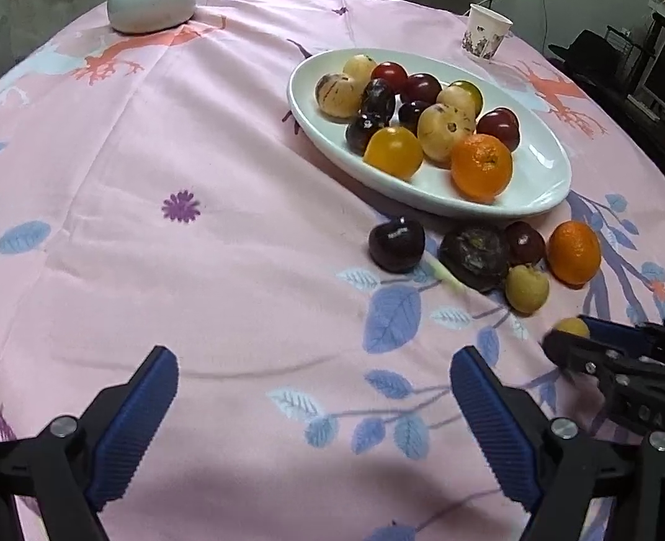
[request] Judging from the image, how far is pixel [483, 139] from pixel [458, 530]?
A. 4.6 cm
B. 7.9 cm
C. 13.7 cm
D. 23.6 cm
[reply] D
[request] Which is further off, pixel [200, 502] or pixel [149, 164]?
A. pixel [149, 164]
B. pixel [200, 502]
[reply] A
[request] Check which of pixel [237, 229] and pixel [458, 530] is farther from the camera.
A. pixel [237, 229]
B. pixel [458, 530]
[reply] A
[request] So how far is pixel [200, 502] from pixel [110, 135]?
A. 27.1 cm
B. 13.3 cm
[reply] A
[request] Pixel [237, 229] to pixel [149, 164], how far?
A. 9.2 cm
B. 14.0 cm
C. 21.2 cm
[reply] A
[request] Report the depth value at pixel [483, 139].
A. 7.3 cm
B. 24.2 cm
C. 13.3 cm
[reply] B
